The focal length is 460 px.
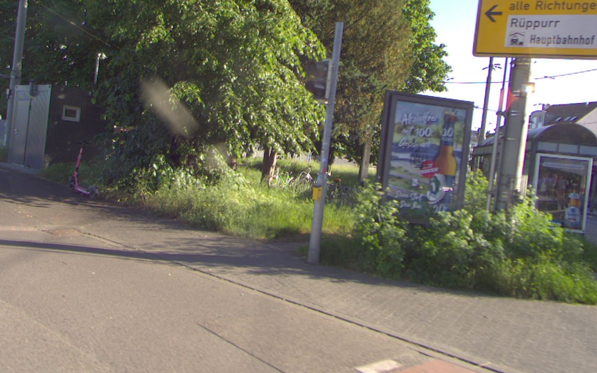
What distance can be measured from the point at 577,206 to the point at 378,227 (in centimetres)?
781

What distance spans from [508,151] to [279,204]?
4.31 m

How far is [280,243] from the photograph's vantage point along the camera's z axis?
26.2 feet

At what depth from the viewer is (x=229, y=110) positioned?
914 cm

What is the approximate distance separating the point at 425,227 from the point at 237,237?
308 cm

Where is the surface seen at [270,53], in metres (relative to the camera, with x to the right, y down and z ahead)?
(-0.55, -2.52, 9.00)

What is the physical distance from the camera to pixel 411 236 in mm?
7097

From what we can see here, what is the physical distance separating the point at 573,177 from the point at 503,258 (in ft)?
22.5

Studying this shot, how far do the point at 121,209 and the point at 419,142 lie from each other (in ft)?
19.6

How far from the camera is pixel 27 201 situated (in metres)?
8.94

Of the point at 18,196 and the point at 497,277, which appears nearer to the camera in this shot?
the point at 497,277

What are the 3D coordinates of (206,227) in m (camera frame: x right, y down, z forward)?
(-1.68, 0.71, 8.41)

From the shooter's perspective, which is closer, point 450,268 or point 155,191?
point 450,268

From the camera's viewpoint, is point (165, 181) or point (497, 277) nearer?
point (497, 277)

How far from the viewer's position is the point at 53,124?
13.6 m

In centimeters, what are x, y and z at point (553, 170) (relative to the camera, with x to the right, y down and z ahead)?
(654, -42, 1233)

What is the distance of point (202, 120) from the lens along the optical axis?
11.0m

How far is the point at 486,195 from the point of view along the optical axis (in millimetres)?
7979

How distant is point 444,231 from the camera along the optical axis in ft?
22.8

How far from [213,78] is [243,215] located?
9.55ft

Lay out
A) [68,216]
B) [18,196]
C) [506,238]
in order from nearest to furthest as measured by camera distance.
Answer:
[506,238] → [68,216] → [18,196]

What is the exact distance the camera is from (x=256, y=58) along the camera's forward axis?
403 inches

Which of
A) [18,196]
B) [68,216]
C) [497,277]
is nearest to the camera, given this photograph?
[497,277]
